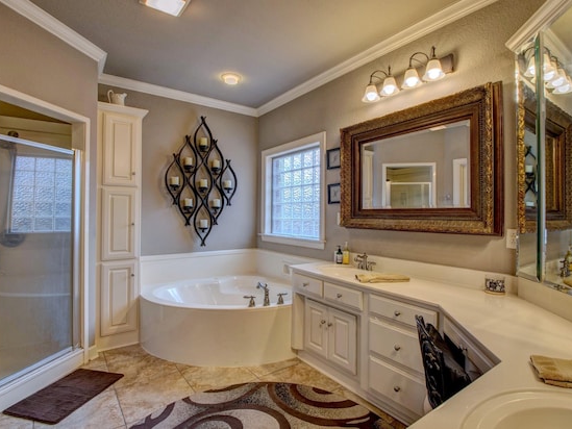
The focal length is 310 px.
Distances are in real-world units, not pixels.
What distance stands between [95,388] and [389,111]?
317cm

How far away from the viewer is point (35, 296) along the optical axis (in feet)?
8.20

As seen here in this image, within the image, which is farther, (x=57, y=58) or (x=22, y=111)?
(x=22, y=111)

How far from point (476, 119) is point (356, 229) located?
130 cm

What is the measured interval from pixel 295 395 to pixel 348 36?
281 centimetres

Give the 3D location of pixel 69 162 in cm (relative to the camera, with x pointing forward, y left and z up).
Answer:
(268, 184, 44)

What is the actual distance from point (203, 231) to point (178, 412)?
6.99 ft

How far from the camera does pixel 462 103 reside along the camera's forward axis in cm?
208

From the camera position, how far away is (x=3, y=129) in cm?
330

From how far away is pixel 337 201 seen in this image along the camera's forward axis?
10.1ft

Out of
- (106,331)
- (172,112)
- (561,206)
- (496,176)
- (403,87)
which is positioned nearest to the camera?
(561,206)

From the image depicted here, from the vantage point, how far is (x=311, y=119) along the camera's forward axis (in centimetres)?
341

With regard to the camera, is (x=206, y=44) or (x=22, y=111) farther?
(x=22, y=111)

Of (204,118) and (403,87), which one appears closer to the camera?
(403,87)

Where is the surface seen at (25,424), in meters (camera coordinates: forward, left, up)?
(1.97, 1.62, -1.31)

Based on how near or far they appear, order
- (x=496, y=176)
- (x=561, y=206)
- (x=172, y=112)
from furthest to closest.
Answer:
1. (x=172, y=112)
2. (x=496, y=176)
3. (x=561, y=206)

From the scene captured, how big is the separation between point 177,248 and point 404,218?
8.52 feet

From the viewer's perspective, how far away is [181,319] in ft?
9.15

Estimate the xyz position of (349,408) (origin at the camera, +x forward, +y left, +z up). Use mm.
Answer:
(2114, -436, -1330)

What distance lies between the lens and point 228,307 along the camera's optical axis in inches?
109

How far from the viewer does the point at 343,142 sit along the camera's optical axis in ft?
9.66

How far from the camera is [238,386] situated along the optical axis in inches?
94.5

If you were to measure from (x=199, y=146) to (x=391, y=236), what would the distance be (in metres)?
2.51
